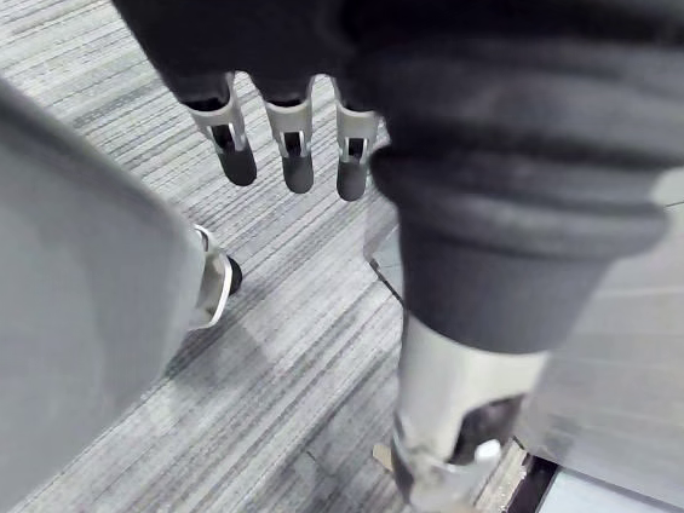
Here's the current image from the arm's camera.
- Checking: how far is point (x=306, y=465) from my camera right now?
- 50 centimetres
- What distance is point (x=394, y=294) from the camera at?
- 61 centimetres
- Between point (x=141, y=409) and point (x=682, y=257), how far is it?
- 54 centimetres
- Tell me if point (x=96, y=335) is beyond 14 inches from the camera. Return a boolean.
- false
